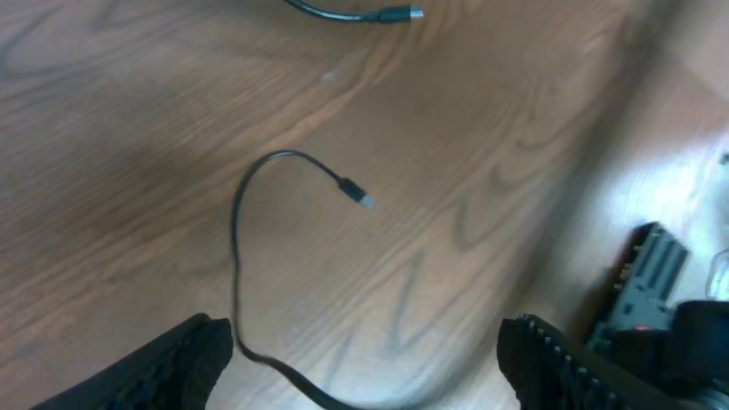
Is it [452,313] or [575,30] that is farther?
[575,30]

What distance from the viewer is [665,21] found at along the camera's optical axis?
67.8 centimetres

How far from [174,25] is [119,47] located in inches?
2.55

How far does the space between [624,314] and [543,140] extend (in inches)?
9.36

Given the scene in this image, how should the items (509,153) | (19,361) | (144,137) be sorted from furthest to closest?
(509,153) → (144,137) → (19,361)

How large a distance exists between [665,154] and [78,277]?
0.765m

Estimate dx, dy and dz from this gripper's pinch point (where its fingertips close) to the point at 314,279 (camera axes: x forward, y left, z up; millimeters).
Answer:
(276, 51, -41)

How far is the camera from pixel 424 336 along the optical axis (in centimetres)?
38.1

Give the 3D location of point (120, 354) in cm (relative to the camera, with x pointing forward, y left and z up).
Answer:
(31.1, 21.0, -12.7)

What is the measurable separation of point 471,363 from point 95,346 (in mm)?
349

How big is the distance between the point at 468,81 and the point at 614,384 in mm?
499

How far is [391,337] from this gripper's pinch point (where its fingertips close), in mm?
296

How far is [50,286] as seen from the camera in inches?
12.36

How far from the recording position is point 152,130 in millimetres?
379

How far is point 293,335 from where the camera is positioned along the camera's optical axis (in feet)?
1.150

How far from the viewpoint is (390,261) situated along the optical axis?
0.398 m

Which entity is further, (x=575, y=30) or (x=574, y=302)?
(x=575, y=30)

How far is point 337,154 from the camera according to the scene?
1.385 ft

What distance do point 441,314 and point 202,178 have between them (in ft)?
0.939

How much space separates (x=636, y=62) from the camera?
617mm

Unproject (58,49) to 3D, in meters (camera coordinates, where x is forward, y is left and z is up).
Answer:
(0.381, 0.321, 0.162)

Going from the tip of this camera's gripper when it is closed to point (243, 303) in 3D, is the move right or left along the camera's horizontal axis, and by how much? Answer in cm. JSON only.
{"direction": "left", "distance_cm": 11.6}

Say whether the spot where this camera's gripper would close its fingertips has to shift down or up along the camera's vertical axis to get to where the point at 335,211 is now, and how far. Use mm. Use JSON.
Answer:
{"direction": "up", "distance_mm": 27}

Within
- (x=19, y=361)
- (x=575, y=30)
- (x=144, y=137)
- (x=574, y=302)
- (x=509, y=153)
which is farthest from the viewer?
(x=575, y=30)

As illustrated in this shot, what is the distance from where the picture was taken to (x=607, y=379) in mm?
64

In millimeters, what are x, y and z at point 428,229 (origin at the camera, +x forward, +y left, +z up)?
(421, -70, -27)

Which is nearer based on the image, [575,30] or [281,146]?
[281,146]
